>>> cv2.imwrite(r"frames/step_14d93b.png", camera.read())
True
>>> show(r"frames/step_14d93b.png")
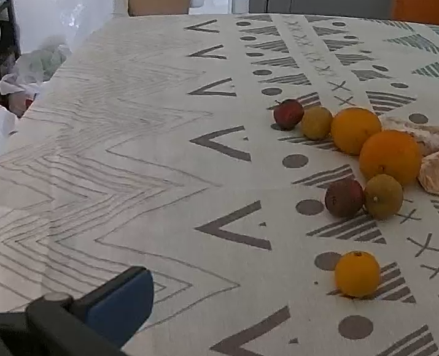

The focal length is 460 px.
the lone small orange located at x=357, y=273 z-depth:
9.0 in
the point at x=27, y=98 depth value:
63.5 in
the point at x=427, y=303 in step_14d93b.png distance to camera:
9.0 in
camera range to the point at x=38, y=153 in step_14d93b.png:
13.2 in
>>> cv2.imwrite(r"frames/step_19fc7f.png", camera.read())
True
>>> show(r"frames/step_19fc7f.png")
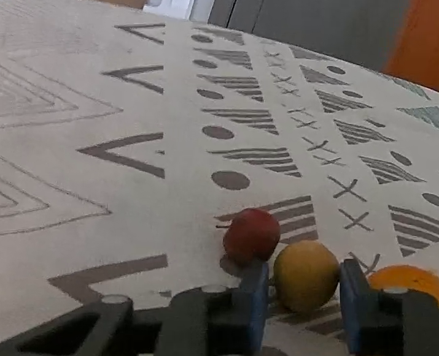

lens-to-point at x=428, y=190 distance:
10.3 in
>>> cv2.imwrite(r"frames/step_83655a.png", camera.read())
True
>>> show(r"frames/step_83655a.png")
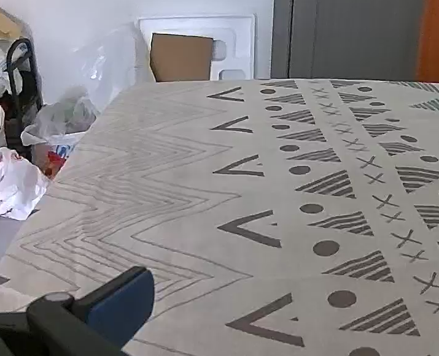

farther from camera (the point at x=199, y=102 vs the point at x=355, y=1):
the point at x=355, y=1
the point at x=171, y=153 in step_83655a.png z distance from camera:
17.1 in
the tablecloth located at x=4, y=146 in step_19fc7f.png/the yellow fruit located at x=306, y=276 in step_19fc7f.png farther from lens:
the tablecloth
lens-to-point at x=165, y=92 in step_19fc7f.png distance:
11.0 in
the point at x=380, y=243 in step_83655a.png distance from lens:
12.4 in
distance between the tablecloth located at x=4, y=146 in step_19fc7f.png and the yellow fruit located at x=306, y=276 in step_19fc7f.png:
5.9 in
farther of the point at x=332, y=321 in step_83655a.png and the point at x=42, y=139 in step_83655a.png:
the point at x=42, y=139 in step_83655a.png
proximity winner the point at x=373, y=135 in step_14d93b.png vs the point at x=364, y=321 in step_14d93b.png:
the point at x=364, y=321 in step_14d93b.png
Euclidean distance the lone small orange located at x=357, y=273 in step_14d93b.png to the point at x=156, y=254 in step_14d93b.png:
4.4 in
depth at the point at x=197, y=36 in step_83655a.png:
66.8 in
